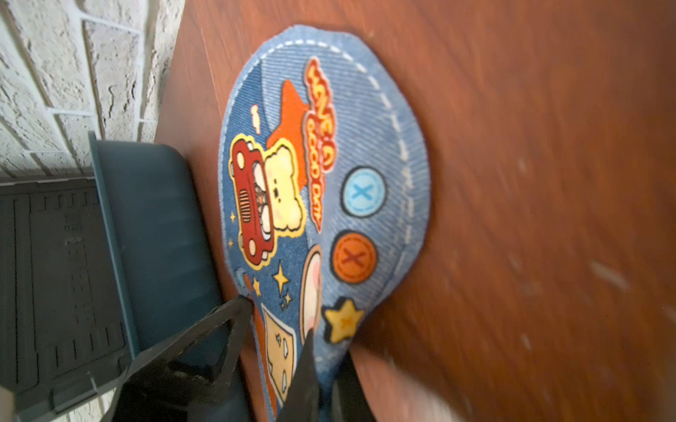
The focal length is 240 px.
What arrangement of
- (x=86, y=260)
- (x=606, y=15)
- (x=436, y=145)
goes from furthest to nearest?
(x=86, y=260) > (x=436, y=145) > (x=606, y=15)

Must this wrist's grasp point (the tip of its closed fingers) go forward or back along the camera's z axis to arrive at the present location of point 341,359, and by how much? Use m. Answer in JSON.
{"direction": "back", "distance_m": 0.027}

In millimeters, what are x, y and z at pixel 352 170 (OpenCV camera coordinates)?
(7, -10, 68)

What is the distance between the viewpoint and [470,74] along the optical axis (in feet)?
0.172

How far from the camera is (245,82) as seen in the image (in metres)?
0.121

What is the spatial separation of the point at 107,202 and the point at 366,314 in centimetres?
20.6

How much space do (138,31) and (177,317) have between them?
0.259 m

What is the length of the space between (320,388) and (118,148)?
23.9 cm

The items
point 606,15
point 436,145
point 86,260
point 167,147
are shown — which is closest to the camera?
point 606,15

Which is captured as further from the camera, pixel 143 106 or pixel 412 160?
pixel 143 106

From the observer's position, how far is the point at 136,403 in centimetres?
15.7

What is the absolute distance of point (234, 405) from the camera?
0.661ft

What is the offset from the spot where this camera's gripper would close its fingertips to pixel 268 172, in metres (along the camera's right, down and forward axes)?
(-0.030, -0.067, 0.024)

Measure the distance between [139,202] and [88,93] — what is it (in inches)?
8.46

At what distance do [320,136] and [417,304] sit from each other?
0.060 meters

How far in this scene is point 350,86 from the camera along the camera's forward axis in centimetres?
7.1

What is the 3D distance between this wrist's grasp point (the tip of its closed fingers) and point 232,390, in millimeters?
168

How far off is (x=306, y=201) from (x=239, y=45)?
0.297 feet

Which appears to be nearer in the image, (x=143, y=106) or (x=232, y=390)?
(x=232, y=390)

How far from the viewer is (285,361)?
0.130 m

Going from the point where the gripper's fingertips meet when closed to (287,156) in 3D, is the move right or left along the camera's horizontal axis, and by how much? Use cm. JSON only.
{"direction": "left", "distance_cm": 1.8}

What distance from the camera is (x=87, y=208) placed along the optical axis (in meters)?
0.440

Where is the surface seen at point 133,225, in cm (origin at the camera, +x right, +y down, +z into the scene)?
(-15.0, 1.3, 18.4)

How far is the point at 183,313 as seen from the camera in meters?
0.189

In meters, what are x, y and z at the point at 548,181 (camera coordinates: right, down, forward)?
(0.043, -0.005, 0.047)

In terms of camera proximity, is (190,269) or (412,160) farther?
(190,269)

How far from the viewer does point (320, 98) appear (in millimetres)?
80
